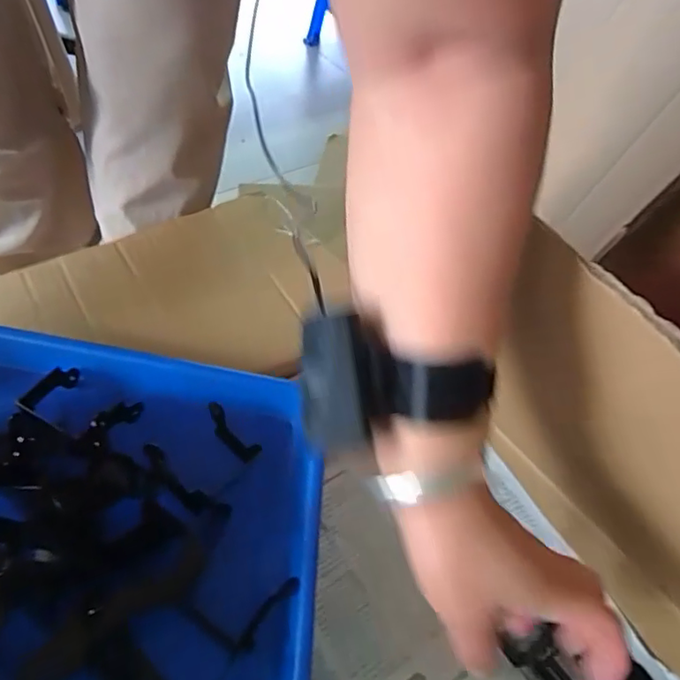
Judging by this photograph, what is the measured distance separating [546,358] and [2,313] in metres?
0.41

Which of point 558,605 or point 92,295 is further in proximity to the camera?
point 92,295

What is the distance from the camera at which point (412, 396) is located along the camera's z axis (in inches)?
10.68

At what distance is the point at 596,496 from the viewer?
39.5 centimetres

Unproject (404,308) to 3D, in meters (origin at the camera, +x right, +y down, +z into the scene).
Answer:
(0.029, -0.015, 0.271)

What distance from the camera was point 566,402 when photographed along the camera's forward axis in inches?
14.17

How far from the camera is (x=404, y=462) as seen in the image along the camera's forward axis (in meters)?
0.28

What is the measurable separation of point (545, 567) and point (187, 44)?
421 millimetres

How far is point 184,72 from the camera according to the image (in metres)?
0.43

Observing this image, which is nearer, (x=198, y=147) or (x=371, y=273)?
(x=371, y=273)

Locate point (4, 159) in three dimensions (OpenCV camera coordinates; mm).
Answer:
(-318, -172, 489)

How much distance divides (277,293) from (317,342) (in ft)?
0.75

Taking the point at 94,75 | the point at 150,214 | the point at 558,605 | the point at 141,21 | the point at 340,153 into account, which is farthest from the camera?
the point at 340,153

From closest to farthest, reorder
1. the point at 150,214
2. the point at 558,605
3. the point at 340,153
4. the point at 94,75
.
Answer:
the point at 558,605 < the point at 94,75 < the point at 150,214 < the point at 340,153

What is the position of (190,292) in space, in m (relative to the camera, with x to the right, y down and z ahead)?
(-0.136, -0.043, 0.488)

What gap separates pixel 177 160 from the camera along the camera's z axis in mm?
490

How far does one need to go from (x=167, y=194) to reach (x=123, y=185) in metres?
0.04

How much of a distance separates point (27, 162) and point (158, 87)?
17.5 centimetres

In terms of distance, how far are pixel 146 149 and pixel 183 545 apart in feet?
1.12

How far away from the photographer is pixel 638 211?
0.40 m

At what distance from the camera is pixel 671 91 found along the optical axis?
1.309 ft

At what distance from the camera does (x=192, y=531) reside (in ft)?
1.12
